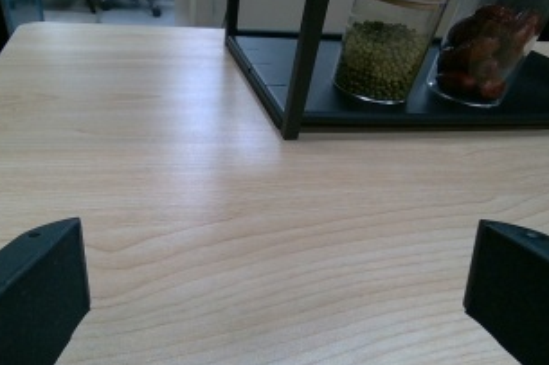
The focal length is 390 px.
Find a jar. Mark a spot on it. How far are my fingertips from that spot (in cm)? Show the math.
Where the fingertips would meet: at (272, 232), depth ≈ 11.4 cm
Jar: at (395, 17), depth ≈ 27.1 cm
Ahead = object depth - fingertip depth = 27.1 - 11.4 = 15.7 cm
Right of the fingertips ≈ 9.9 cm
Down from the fingertips ≈ -14.0 cm
Total distance = sqrt(ahead^2 + right^2 + down^2) = sqrt(15.7^2 + 9.9^2 + (-14.0)^2) = 23.2 cm
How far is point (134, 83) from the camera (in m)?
0.310
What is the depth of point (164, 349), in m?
0.135
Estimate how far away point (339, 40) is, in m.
0.428
